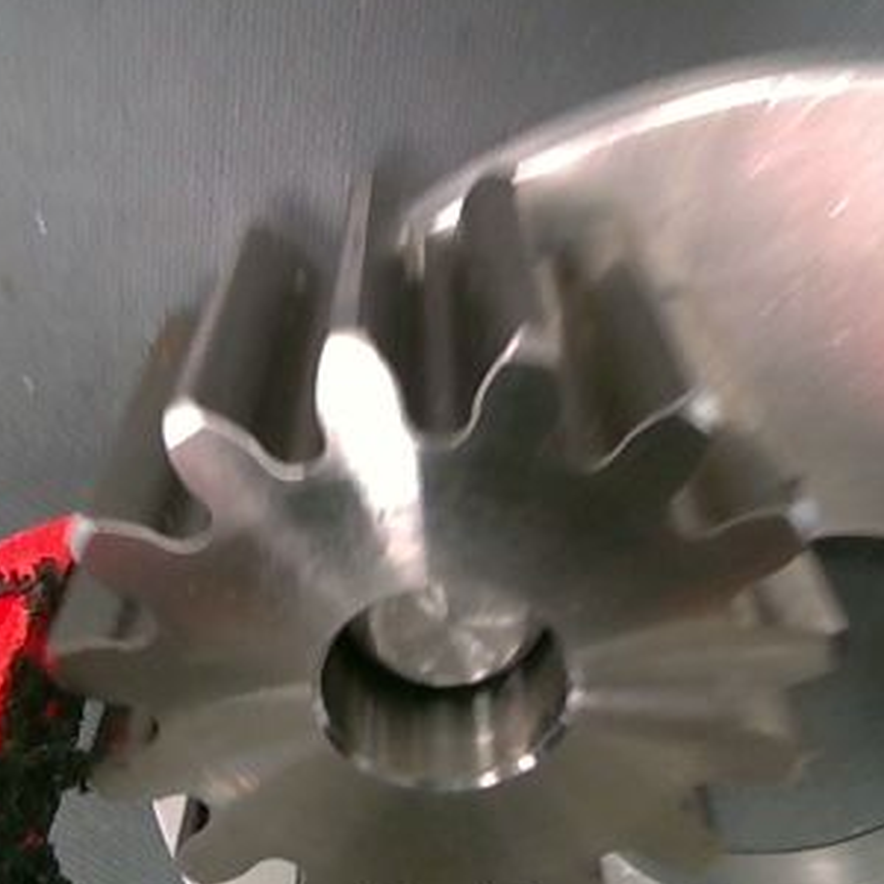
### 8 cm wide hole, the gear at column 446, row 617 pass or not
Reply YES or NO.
YES

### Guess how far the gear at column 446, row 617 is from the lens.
Maybe 0.08 m.

